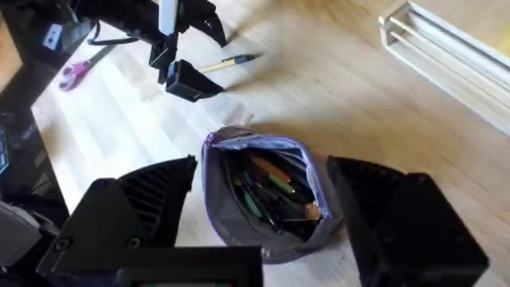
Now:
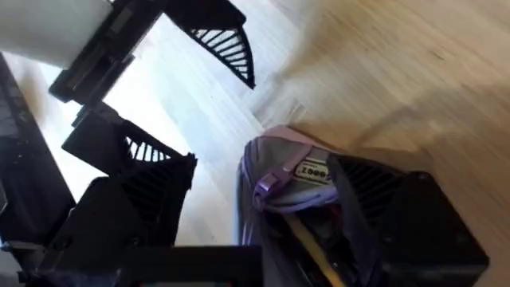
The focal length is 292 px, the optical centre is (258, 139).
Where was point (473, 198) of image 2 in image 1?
[341, 148]
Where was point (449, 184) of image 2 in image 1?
[329, 144]
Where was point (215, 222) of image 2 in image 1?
[193, 202]
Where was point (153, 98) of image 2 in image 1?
[157, 126]
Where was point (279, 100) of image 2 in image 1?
[240, 115]
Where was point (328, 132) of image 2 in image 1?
[268, 128]
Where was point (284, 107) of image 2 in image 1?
[243, 118]
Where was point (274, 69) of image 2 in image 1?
[238, 99]
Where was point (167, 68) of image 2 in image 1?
[170, 106]
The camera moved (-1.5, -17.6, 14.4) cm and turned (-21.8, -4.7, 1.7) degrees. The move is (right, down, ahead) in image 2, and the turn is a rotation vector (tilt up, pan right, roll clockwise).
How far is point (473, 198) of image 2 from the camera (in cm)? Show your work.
Match in image 1: (341, 148)
Lens distortion: small
With the camera's turn undone = (341, 148) rotated by (21.8, 4.7, -1.7) degrees = (373, 28)
Parallax in y = 28 - 198 = -170 px
Pixels from centre = 28 - 139 = -111 px
Depth = (focal length * move down - pixels from centre * move ahead) / parallax = (292 * (-17.6) - (-111) * 14.4) / (-170) = (-5139.2 - (-1598.4)) / (-170) = -3540.8 / (-170) = 20.8 cm
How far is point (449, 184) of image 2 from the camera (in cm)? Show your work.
Match in image 1: (329, 144)
Lens distortion: small
With the camera's turn undone = (329, 144) rotated by (21.8, 4.7, -1.7) degrees = (360, 24)
Parallax in y = 24 - 184 = -160 px
Pixels from centre = 24 - 139 = -115 px
Depth = (focal length * move down - pixels from centre * move ahead) / parallax = (292 * (-17.6) - (-115) * 14.4) / (-160) = (-5139.2 - (-1656)) / (-160) = -3483.2 / (-160) = 21.8 cm
